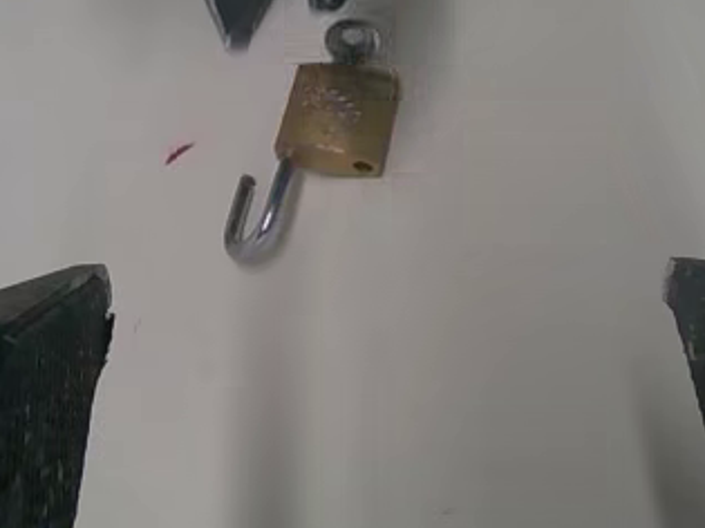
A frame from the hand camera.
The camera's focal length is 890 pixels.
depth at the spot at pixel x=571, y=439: 5.6 inches
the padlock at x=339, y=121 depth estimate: 7.3 inches
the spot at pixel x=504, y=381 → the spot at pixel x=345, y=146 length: 2.4 inches
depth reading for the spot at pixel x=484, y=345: 6.1 inches
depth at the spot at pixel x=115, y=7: 9.3 inches
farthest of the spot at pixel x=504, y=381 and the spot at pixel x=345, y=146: the spot at pixel x=345, y=146
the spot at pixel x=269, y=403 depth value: 6.6 inches
